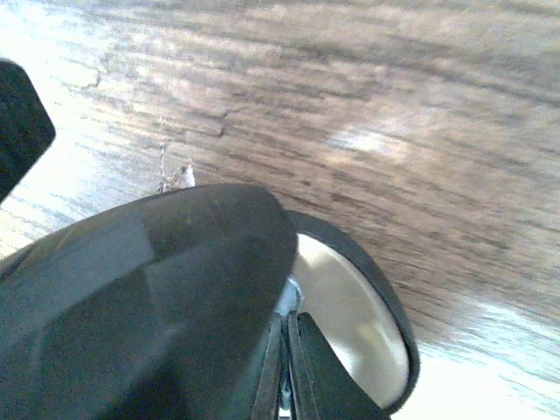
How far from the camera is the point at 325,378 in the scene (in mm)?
60

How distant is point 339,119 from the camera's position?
7.6 cm

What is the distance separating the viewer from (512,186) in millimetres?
67

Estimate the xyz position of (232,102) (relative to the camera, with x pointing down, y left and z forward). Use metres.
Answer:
(-0.027, 0.012, 0.086)

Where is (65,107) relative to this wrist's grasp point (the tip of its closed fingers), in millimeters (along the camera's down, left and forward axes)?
(-69, 73, 17)

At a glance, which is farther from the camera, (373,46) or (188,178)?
(188,178)

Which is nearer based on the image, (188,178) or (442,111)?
(442,111)

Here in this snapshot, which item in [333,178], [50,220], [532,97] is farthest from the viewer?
[50,220]

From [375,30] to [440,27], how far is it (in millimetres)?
12

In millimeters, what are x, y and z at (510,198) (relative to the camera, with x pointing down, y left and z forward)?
(-2, -46, 67)

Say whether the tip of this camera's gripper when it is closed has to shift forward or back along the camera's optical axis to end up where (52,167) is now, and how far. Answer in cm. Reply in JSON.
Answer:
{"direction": "forward", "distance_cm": 3.3}

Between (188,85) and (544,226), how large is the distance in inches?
3.43

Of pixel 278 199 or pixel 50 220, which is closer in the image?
pixel 278 199

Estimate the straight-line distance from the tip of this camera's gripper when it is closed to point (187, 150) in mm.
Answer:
58

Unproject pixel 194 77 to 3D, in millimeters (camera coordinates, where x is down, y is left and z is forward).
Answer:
(-34, 22, 87)

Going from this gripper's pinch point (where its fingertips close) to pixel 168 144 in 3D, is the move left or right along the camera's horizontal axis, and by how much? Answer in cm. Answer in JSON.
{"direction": "left", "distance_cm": 3.4}

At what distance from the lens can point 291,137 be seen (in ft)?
0.271

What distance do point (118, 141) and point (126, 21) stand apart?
0.115ft

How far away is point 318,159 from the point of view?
82 mm

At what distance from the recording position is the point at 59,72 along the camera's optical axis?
10.7cm

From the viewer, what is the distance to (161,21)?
0.086m

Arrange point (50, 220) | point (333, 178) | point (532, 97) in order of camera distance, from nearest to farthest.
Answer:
point (532, 97) → point (333, 178) → point (50, 220)

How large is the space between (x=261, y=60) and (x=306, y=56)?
0.037ft

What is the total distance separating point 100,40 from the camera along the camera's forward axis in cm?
9.6

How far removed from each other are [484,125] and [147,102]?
85 millimetres

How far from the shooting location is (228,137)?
0.090 meters
